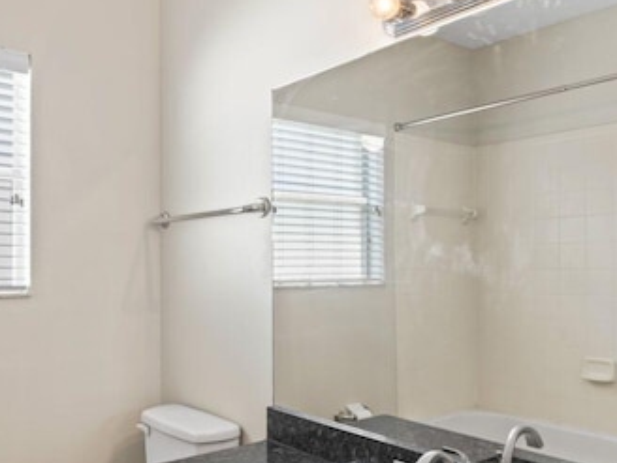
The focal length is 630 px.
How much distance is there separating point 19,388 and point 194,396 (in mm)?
650

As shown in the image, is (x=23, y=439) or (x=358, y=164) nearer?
(x=358, y=164)

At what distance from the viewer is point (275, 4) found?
6.88 ft

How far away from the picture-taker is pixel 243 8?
7.29ft

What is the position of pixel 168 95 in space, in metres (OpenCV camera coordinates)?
(-0.59, -0.56, 2.60)

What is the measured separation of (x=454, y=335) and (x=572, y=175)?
446mm

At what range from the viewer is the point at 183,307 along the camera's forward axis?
8.06ft

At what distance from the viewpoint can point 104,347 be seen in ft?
7.92

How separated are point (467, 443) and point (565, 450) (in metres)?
0.21

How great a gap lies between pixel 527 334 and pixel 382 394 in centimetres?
44

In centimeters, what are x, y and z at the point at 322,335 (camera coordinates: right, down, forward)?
(4, 32, 191)

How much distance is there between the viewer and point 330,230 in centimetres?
190

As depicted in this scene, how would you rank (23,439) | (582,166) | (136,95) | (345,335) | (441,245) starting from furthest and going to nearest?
(136,95), (23,439), (345,335), (441,245), (582,166)

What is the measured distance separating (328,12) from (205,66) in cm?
65

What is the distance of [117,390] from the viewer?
8.00 feet

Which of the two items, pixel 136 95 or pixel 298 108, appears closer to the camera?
pixel 298 108

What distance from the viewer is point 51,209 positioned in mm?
2308

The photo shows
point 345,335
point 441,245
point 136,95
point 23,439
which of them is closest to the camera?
point 441,245

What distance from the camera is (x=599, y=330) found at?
129 centimetres

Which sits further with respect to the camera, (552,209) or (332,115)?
(332,115)

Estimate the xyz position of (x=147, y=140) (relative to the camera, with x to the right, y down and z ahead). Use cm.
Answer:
(-68, -38, 260)

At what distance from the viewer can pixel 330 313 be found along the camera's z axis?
74.6 inches

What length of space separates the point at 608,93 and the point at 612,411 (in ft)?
2.03
